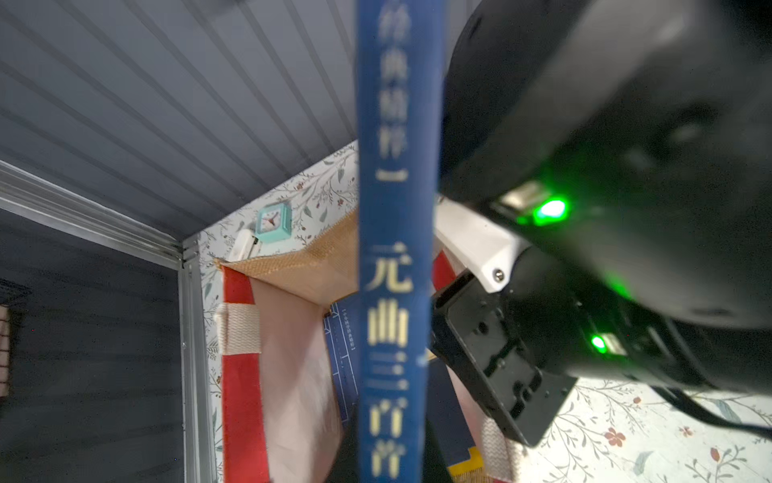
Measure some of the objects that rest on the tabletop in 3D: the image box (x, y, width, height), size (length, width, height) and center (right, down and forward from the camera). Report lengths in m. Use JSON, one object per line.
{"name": "teal alarm clock", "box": [255, 203, 37, 40], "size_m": [0.067, 0.066, 0.031], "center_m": [-0.218, -0.031, 0.539]}

